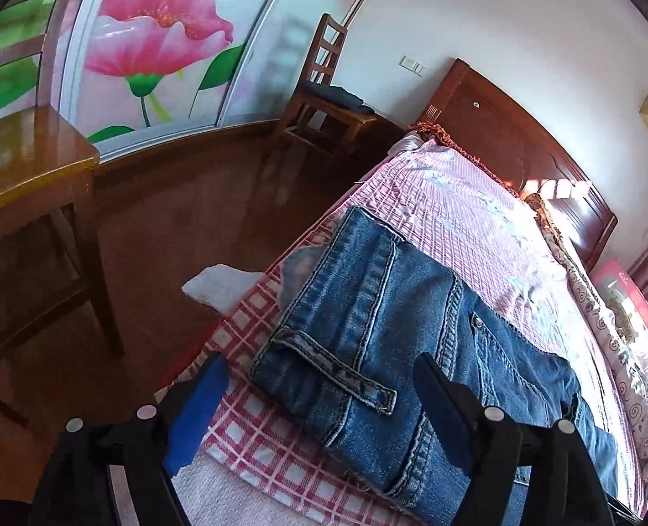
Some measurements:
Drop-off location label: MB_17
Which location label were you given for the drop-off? MB_17
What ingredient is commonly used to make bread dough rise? Yeast
What is the range offset of the headboard at (525, 153) behind the jeans at (389, 344)? Approx. 128.3 cm
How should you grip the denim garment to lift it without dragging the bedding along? Pinch only the denim at an edge, then lift it slowly straight up.
Distance from pixel (140, 92) to the jeans at (389, 344)? Approx. 105.2 cm
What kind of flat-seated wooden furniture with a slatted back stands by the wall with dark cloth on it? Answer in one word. Chair
Is pixel (528, 179) or is the wooden chair at (325, 103) the farther one from the camera? Pixel (528, 179)
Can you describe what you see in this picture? A blue denim garment lies on a bed with pink checked bedding, with wooden chairs and floral panels nearby and your black grippers in the foreground.
I'd like the distance from the camera to pixel (263, 444). Approx. 9.4 cm
